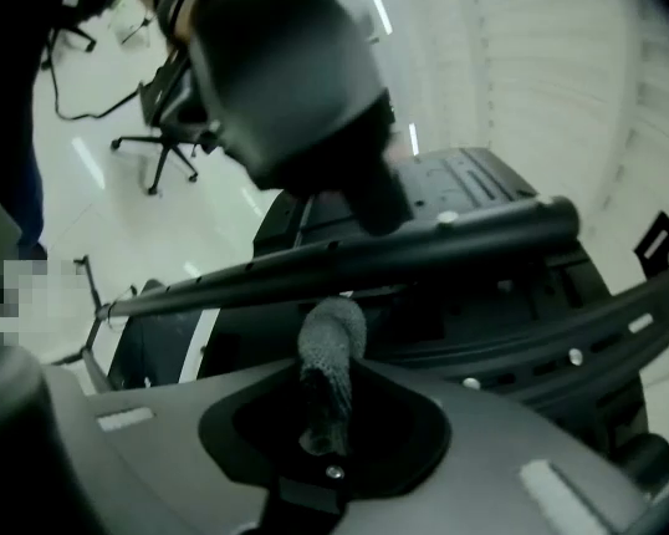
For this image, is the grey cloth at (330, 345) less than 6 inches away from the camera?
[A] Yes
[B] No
A
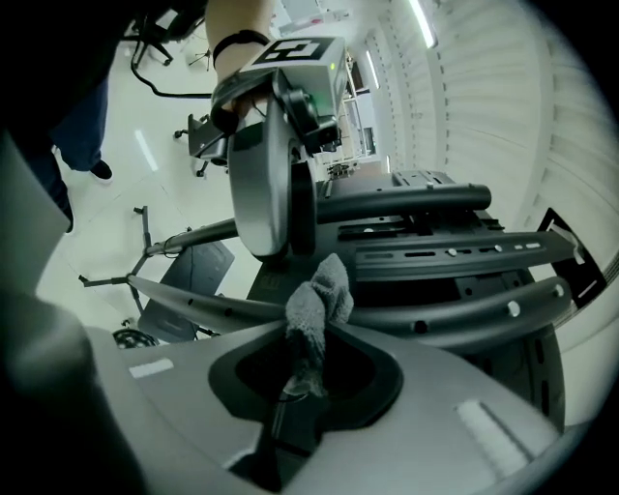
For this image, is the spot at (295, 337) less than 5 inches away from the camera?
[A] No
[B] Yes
B
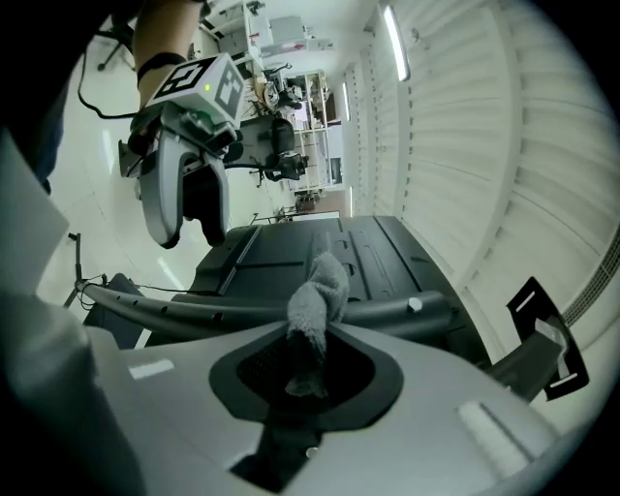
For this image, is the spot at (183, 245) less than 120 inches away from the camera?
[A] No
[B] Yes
B
